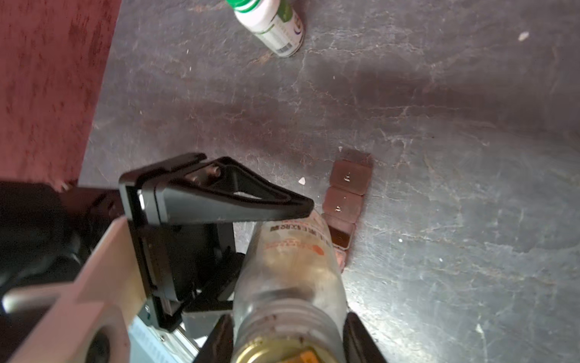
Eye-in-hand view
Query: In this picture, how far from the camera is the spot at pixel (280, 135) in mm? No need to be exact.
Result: 341 millimeters
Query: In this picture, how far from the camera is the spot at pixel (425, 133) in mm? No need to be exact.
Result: 265 millimeters
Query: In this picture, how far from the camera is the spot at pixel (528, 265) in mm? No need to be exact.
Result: 226 millimeters
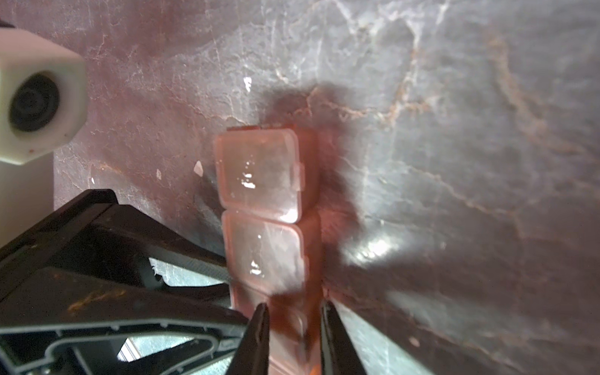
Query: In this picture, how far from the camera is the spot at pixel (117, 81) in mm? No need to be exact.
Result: 181 millimeters
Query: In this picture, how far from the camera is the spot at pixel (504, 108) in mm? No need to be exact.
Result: 64 millimeters
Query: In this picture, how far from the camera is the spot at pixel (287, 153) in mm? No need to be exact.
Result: 81 millimeters
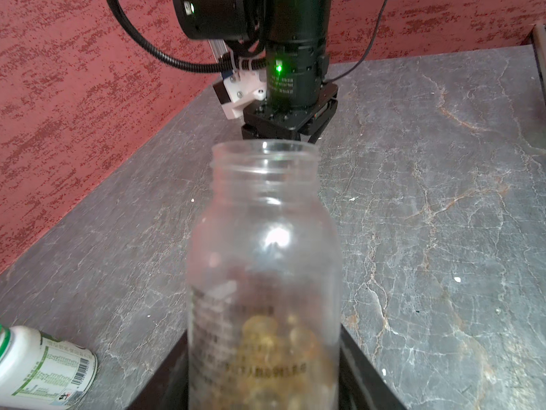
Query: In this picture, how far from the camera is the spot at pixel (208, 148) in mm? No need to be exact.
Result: 469 millimeters
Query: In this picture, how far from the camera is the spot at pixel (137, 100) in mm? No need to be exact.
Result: 556 millimeters
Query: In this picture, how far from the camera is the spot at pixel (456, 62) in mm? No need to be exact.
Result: 428 millimeters
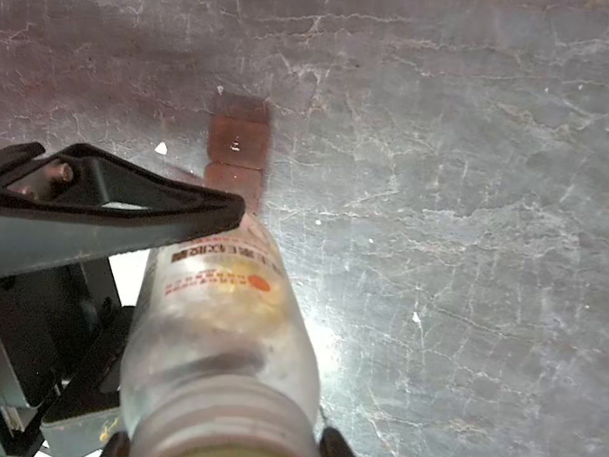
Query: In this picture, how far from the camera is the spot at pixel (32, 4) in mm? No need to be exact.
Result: 278 millimeters
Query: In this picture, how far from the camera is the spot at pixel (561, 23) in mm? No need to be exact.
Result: 291 millimeters
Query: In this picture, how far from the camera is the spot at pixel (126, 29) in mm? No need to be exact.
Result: 284 millimeters
